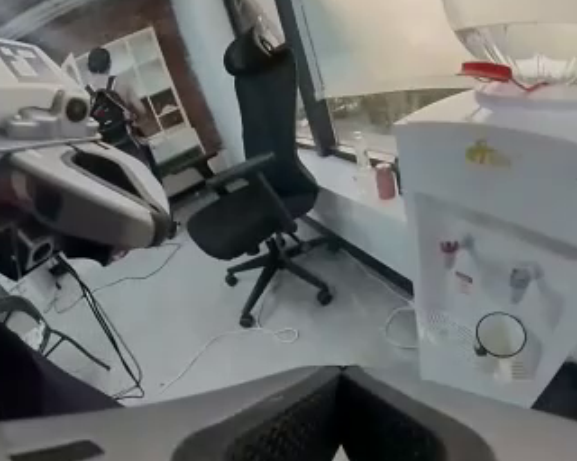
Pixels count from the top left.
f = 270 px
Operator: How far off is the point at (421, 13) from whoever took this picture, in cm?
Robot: 77.4
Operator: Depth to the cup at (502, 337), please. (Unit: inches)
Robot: 13.9
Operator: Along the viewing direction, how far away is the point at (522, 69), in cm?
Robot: 20.1
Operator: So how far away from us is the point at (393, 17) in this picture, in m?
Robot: 0.887
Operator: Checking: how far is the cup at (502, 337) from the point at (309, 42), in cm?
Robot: 170.6
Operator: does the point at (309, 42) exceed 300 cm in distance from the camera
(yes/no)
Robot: no
